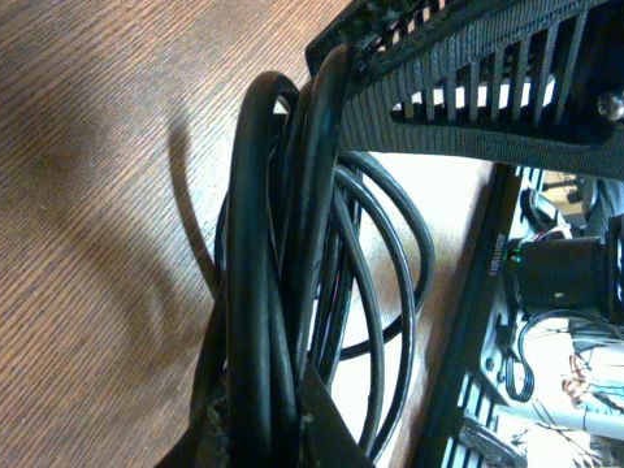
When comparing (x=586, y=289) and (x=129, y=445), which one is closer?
(x=129, y=445)

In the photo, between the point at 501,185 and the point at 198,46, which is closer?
the point at 198,46

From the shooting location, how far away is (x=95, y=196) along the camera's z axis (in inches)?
6.17

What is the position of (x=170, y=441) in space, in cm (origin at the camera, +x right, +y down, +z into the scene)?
(-5.8, 8.5, 16.9)

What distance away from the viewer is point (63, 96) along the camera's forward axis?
5.96 inches

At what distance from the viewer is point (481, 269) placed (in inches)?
14.11

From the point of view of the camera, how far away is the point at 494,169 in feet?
1.409

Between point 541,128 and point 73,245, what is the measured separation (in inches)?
6.03

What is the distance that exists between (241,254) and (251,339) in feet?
0.041

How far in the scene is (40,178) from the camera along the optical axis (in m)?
0.144

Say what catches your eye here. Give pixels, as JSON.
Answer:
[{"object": "cables", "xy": [267, 260]}]

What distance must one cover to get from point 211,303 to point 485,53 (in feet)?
0.476

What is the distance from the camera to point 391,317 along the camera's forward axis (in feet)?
0.943

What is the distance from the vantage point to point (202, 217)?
18.9 cm

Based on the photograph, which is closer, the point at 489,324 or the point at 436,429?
the point at 436,429

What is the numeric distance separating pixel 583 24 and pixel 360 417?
0.227 metres

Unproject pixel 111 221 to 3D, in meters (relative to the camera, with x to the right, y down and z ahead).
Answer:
(-0.079, -0.005, 0.160)

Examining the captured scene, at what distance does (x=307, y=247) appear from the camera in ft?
0.231
